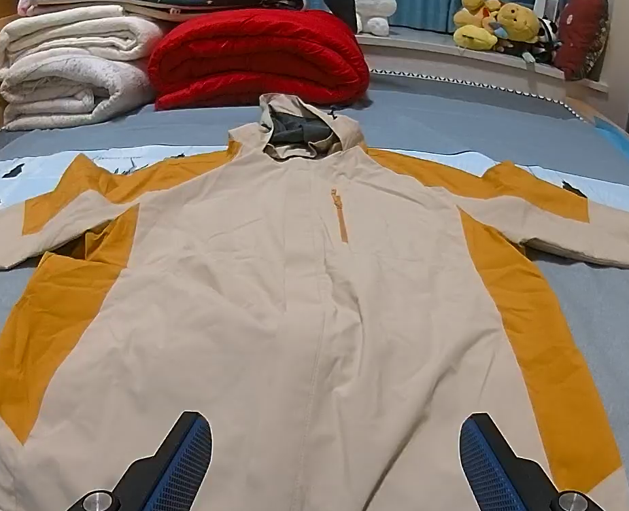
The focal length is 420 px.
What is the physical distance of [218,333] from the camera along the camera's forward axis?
33.8 centimetres

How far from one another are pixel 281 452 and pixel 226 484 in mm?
46

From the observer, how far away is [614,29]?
1.101 meters

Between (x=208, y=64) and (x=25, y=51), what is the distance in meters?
0.648

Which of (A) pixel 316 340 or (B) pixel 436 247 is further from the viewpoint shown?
(B) pixel 436 247

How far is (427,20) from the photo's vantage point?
1.823m

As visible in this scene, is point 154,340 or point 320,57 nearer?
point 154,340

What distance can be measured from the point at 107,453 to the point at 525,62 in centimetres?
164.1

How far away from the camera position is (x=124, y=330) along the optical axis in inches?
14.07

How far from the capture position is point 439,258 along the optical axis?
19.06 inches

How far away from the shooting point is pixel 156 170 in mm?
694

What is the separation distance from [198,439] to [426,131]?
91.3cm

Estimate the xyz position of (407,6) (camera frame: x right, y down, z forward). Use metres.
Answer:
(0.443, -1.267, 1.806)

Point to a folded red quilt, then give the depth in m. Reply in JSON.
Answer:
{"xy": [258, 58], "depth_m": 0.952}

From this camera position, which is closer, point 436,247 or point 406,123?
point 436,247

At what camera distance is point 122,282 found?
0.420 meters

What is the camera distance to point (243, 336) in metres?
0.333

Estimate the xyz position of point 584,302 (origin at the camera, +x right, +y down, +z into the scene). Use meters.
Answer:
(0.330, 0.049, 0.436)
